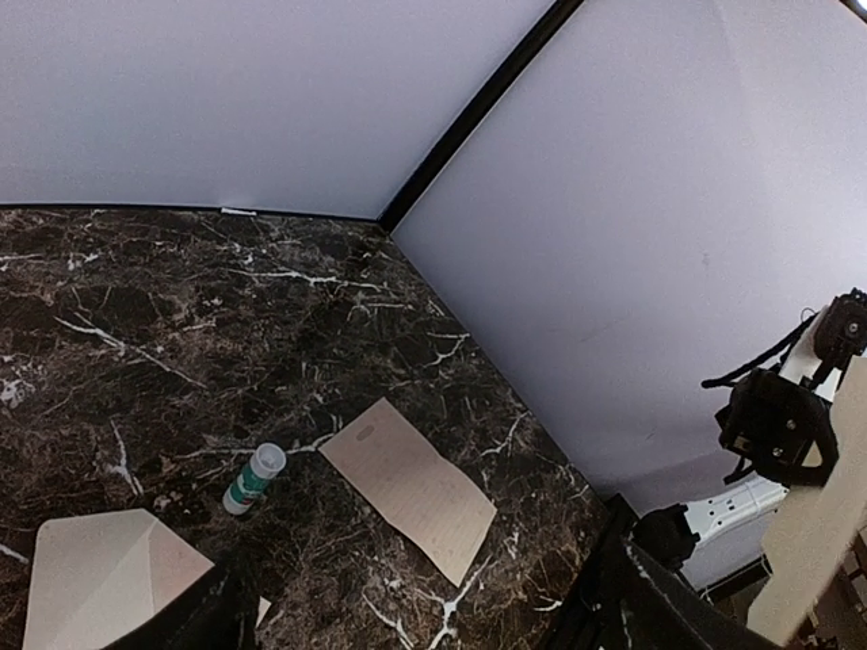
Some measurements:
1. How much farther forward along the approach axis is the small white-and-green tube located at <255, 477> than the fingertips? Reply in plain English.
About 179 mm, forward only.
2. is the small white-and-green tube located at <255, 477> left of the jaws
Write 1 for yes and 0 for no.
1
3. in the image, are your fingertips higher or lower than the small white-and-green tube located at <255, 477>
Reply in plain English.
In the image, the fingertips appear lower than the small white-and-green tube located at <255, 477>.
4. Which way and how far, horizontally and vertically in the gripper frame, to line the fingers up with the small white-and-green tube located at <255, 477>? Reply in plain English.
You'd move 126 mm left and 141 mm down.
